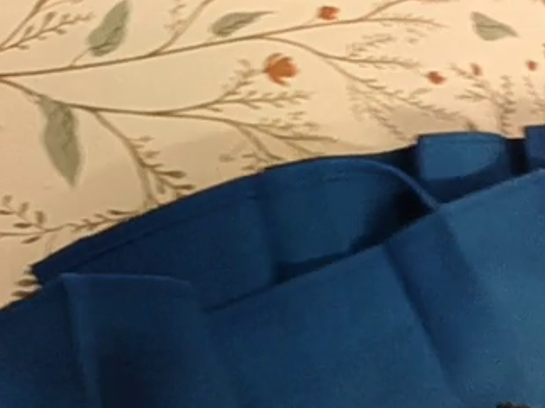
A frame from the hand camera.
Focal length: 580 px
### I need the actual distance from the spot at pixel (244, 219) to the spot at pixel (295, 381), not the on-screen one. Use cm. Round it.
6 cm.

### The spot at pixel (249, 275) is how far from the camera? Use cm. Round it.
20 cm.

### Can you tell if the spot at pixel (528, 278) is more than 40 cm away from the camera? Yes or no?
No.

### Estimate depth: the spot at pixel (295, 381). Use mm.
184 mm.

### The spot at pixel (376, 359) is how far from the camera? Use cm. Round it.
19 cm.

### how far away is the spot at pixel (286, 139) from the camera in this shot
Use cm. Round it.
24 cm.

